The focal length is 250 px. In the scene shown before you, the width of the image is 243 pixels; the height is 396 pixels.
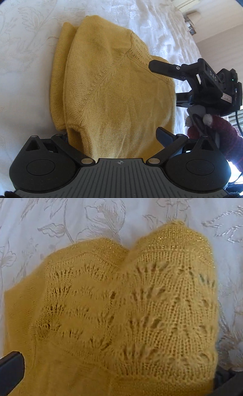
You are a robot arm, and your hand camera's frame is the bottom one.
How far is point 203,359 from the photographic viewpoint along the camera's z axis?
0.282ft

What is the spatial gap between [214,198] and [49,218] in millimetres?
170

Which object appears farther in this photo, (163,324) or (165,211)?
(165,211)

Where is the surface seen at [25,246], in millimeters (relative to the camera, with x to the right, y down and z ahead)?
(-108, -58, 259)

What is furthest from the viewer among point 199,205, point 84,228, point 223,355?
point 84,228

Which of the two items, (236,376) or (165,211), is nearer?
(236,376)

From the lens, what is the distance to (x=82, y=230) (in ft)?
0.63

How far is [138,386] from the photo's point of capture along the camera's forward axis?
0.306 feet

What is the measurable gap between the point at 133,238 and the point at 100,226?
0.04 m

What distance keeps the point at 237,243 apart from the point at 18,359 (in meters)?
0.13

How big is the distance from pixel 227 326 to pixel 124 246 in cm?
8.5

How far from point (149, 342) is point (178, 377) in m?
0.02

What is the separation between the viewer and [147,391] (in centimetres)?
9.2

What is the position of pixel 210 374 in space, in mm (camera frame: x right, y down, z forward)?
(35, 30, 87)

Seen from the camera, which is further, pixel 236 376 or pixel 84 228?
pixel 84 228

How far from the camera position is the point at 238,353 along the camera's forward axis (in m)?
0.10

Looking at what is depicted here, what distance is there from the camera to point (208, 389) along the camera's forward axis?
8.7cm

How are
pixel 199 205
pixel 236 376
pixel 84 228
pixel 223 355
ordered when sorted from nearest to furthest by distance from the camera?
1. pixel 236 376
2. pixel 223 355
3. pixel 199 205
4. pixel 84 228

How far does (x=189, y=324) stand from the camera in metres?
0.09

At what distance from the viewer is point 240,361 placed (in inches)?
4.04

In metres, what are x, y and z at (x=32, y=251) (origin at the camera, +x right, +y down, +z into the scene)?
(-0.093, -0.048, 0.243)

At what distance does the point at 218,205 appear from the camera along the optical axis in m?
0.12

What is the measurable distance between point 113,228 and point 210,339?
11.3 cm
